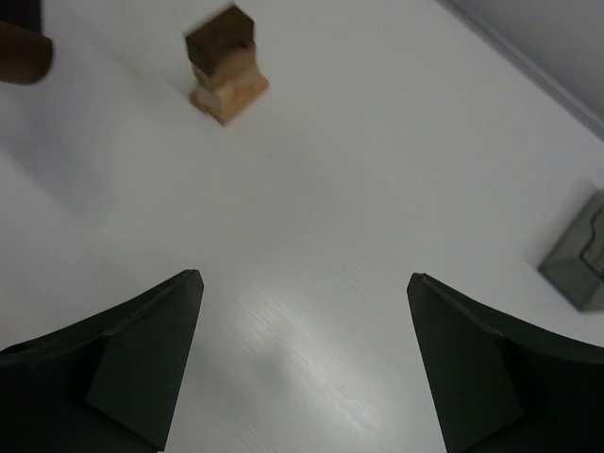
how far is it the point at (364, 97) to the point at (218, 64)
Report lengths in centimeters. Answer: 19.4 centimeters
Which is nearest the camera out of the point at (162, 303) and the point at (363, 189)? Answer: the point at (162, 303)
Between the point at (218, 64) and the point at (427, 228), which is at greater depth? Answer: the point at (427, 228)
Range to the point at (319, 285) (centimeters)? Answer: 38.0 centimeters
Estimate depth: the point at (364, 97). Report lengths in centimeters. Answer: 45.9 centimeters
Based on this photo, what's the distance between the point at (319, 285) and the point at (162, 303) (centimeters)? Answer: 27.5 centimeters
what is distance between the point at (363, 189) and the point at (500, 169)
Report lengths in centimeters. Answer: 18.7 centimeters
